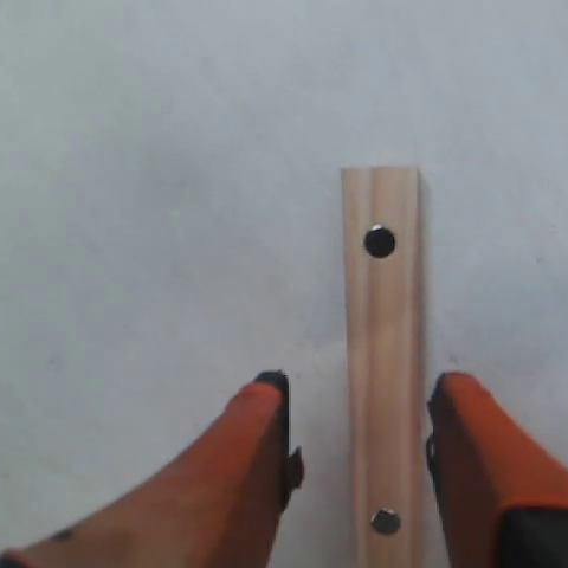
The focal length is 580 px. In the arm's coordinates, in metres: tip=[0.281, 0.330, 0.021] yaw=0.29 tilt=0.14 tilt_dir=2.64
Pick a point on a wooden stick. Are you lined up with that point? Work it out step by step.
Wooden stick: pixel (381, 195)
Where the gripper would land: (373, 365)
Offset right in the image ≈ 0.001 m
Offset up in the image ≈ 0.041 m
Image right, in the arm's axes = (cos(yaw), sin(yaw)) = (cos(0.29), sin(0.29)) = (0.958, 0.286)
Image up, in the arm's axes = (-sin(yaw), cos(yaw)) = (-0.286, 0.958)
Move = offset right · image right + offset up · image up = 0.001 · (0.958, 0.286) + 0.041 · (-0.286, 0.958) = (-0.011, 0.040) m
Goal = tip + move = (0.281, 0.330) + (-0.011, 0.040) = (0.270, 0.370) m
Length of the move = √((-0.011)² + 0.040²) = 0.041 m
Lined up (within 0.02 m)? 0.041 ≥ 0.02, so no
